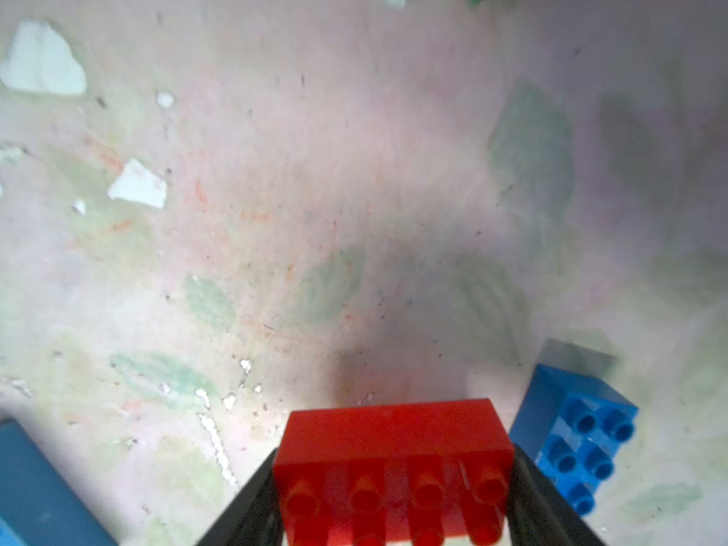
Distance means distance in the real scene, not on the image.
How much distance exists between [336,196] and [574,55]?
8.6cm

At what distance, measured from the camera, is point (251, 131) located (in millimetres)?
98

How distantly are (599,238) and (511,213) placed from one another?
3.7 centimetres

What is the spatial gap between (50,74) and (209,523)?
15.4 cm

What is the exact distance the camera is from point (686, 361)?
12.1 centimetres

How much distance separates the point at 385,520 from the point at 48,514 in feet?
0.404

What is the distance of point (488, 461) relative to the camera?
0.077m

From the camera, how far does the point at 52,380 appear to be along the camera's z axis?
0.113 meters

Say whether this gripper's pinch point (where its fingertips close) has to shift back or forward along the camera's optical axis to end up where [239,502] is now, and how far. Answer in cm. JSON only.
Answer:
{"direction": "back", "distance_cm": 2.0}

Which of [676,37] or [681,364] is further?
[681,364]

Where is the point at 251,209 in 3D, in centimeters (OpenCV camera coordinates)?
(-3.5, -1.9, 10.3)

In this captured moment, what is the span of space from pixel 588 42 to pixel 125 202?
152 mm

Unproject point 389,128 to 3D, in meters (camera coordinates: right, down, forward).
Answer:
(0.009, -0.042, 0.098)

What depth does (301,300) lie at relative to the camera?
0.360 feet

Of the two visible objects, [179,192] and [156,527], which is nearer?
[179,192]

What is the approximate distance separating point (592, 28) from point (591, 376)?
11.7cm

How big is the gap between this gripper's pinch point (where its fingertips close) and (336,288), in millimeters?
54

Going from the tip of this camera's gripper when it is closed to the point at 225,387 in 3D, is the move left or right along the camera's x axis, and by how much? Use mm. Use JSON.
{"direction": "left", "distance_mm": 59}

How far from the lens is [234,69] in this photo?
94 mm

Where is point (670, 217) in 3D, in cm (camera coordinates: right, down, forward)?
(11.5, -1.9, 10.7)

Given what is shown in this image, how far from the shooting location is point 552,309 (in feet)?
0.373

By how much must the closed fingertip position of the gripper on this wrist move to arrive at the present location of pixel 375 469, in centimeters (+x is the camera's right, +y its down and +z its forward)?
(-0.5, -0.7, -1.7)

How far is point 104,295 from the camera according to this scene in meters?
0.107

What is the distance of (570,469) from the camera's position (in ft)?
0.339
